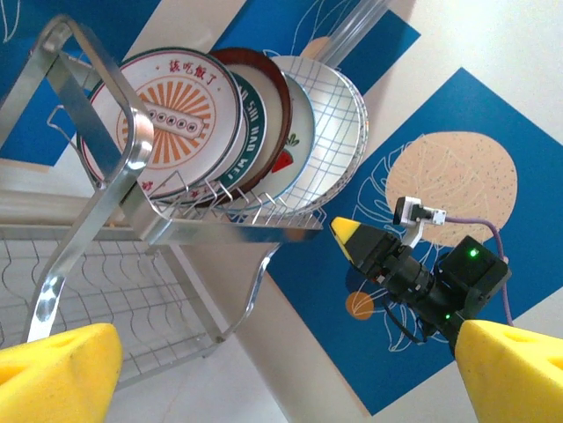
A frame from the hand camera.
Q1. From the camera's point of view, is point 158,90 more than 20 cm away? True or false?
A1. True.

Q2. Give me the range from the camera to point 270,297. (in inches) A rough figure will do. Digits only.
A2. 34

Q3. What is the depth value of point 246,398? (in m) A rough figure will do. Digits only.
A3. 0.69

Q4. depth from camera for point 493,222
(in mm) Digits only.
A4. 651

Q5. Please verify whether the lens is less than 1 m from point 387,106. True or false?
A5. True.

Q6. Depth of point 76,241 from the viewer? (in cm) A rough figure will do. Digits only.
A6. 29

